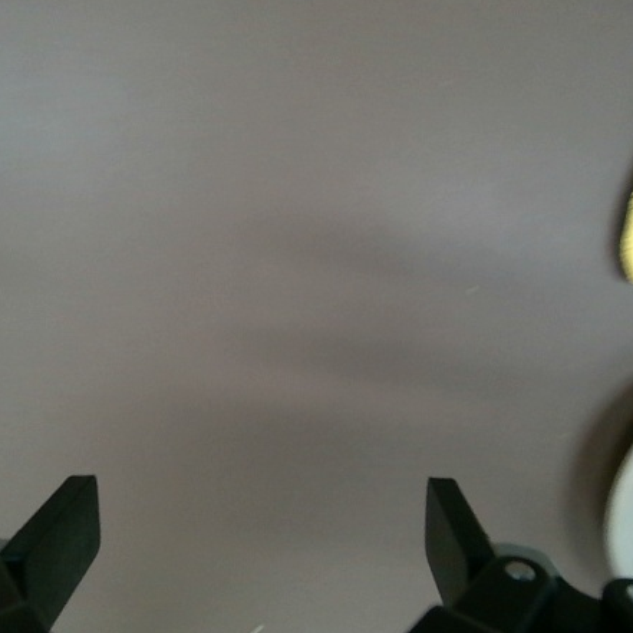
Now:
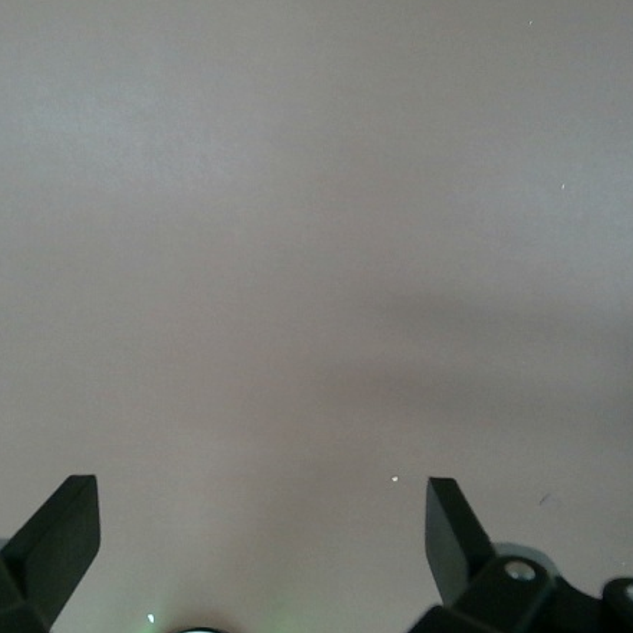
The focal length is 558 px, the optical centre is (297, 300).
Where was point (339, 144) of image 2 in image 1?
[186, 225]
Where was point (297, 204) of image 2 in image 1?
[127, 303]
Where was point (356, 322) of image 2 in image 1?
[205, 453]
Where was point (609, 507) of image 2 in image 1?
out of view
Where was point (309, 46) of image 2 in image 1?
[146, 88]
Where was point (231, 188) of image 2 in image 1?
[31, 278]
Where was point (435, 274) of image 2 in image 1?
[309, 395]
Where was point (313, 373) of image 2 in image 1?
[147, 518]
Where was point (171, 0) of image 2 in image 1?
out of view
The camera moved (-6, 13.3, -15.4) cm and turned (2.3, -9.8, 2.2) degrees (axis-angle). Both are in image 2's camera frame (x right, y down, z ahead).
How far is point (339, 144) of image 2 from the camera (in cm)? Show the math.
In image 1: (186, 225)
Lens distortion: small
Without the rotation = (186, 225) rotated by (-2.3, 9.8, -2.2) degrees = (281, 251)
Shift in y = 251 - 144 = 107 px
Pixels from centre = 251 - 300 = -49 px
Depth = (focal length × move down - pixels from centre × move ahead) / shift = (558 × 13.3 - (-49) × (-15.4)) / 107 = (7421.4 - 754.6) / 107 = 6666.8 / 107 = 62.3 cm
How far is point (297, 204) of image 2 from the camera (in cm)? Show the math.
In image 1: (127, 303)
Lens distortion: small
Without the rotation = (127, 303) rotated by (-2.3, 9.8, -2.2) degrees = (228, 329)
Shift in y = 329 - 204 = 125 px
Pixels from centre = 329 - 300 = 29 px
Depth = (focal length × move down - pixels from centre × move ahead) / shift = (558 × 13.3 - 29 × (-15.4)) / 125 = (7421.4 - (-446.6)) / 125 = 7868 / 125 = 62.9 cm
